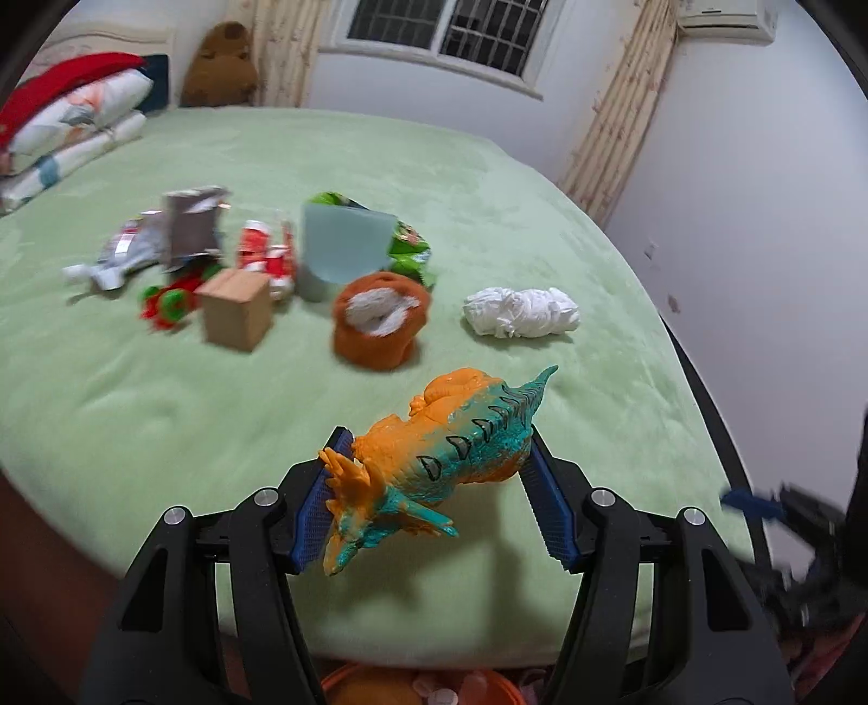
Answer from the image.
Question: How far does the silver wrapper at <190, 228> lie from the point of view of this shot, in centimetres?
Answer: 15.9 centimetres

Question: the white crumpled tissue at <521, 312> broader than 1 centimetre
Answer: yes

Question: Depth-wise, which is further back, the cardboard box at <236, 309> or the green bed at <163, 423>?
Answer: the cardboard box

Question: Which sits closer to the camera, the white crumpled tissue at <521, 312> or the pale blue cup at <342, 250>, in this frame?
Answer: the pale blue cup

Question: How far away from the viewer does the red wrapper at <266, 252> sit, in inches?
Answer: 7.8 inches

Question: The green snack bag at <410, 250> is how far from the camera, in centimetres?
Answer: 21.2 centimetres

